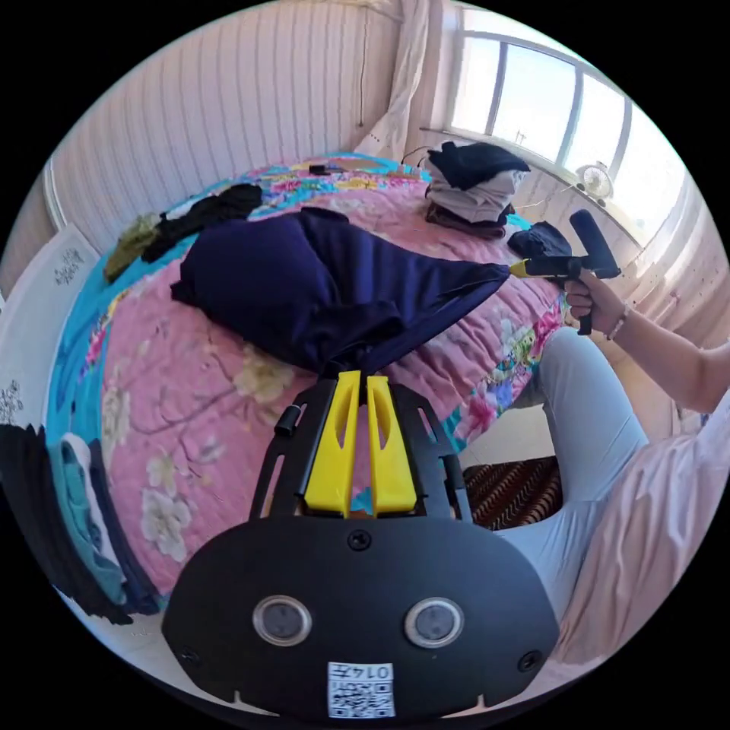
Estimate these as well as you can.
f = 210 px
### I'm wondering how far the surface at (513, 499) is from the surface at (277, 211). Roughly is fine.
The Euclidean distance from the surface at (277, 211) to the surface at (513, 499) measures 1209 millimeters.

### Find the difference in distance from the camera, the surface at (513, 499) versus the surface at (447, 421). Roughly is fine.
The distance from the camera to the surface at (513, 499) exceeds that to the surface at (447, 421) by 56 millimeters.

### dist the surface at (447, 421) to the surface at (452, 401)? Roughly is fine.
The direct distance between the surface at (447, 421) and the surface at (452, 401) works out to 36 millimeters.

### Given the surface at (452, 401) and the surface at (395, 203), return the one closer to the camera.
Comparing the surface at (452, 401) with the surface at (395, 203), the nearer to the camera is the surface at (452, 401).

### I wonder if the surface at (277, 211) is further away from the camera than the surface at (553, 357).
Yes.

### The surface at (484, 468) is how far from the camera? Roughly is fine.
From the viewpoint of this photo, the surface at (484, 468) is 689 millimeters away.

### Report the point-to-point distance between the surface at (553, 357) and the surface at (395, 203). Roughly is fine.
The surface at (553, 357) and the surface at (395, 203) sit about 767 millimeters from each other.

